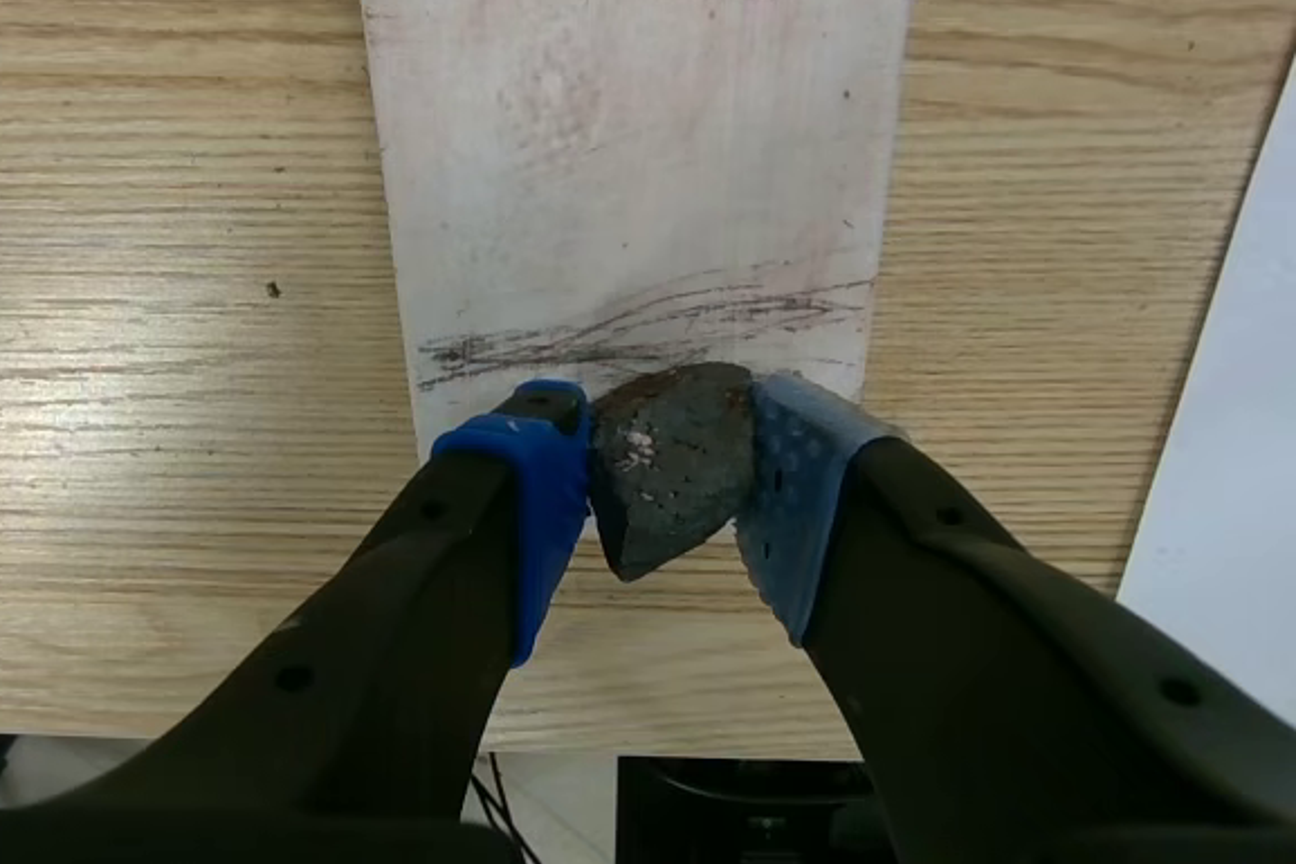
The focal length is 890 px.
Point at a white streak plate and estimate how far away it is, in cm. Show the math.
Position in the image: (600, 131)
Edge pixels: (382, 153), (890, 153)
Size in pixels = 890 - 382 = 508 px
Real size: about 6.0 cm
Depth = focal length * real size / size in pixels = 890 * 6.0 / 508 = 10.5 cm
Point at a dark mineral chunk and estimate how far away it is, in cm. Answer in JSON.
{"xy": [672, 449], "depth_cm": 12.6}
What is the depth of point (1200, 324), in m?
0.125
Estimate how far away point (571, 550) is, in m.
0.135
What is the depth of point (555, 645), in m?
0.157
